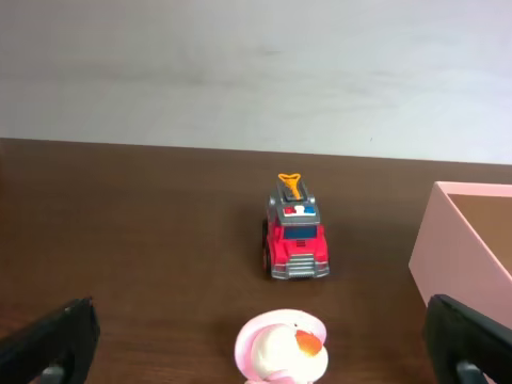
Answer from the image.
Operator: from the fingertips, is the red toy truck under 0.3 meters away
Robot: Yes.
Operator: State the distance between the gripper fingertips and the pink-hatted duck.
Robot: 0.15 meters.
